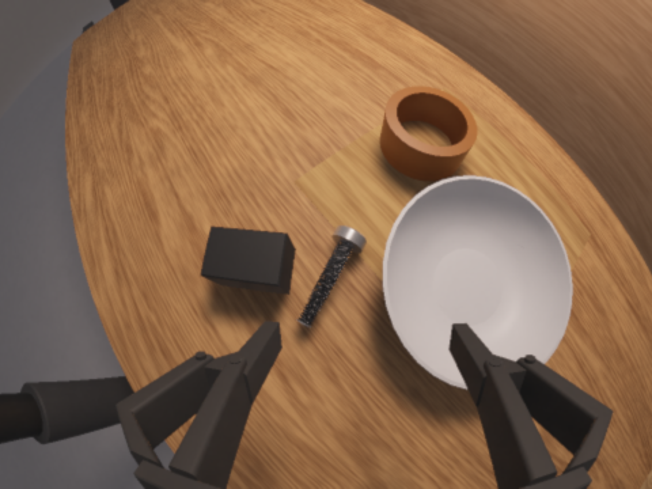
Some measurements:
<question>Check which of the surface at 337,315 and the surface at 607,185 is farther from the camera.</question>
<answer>The surface at 607,185.</answer>
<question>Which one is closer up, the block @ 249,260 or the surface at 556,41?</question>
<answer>The block @ 249,260.</answer>
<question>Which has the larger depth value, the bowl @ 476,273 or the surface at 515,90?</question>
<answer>The surface at 515,90.</answer>
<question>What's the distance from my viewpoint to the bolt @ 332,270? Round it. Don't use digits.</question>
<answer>Twenty-four centimetres.</answer>
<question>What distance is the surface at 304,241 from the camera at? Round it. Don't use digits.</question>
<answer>Twenty-seven centimetres.</answer>
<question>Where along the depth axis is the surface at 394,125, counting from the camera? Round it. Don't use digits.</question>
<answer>Twenty-five centimetres.</answer>
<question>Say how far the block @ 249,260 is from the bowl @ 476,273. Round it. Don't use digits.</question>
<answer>Twenty-one centimetres.</answer>
